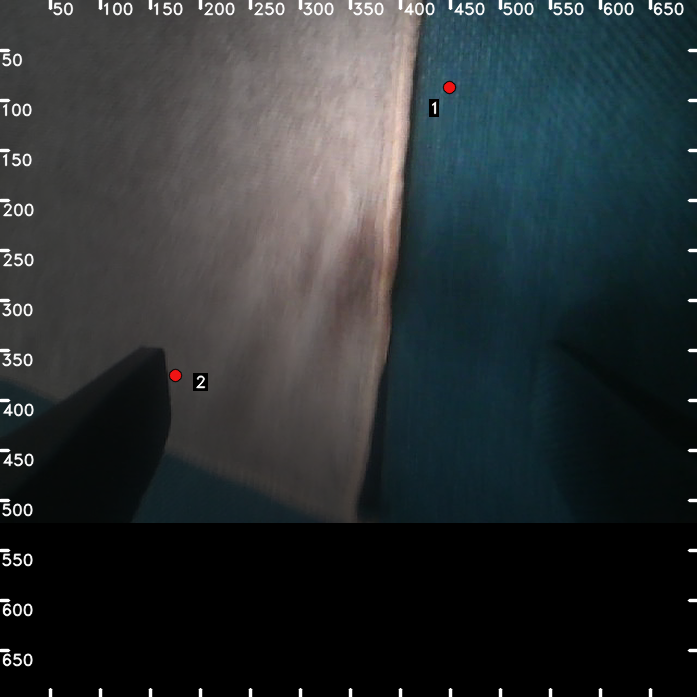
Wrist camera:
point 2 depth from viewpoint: 0.18 m
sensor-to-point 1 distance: 0.12 m
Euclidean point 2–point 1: 0.13 m
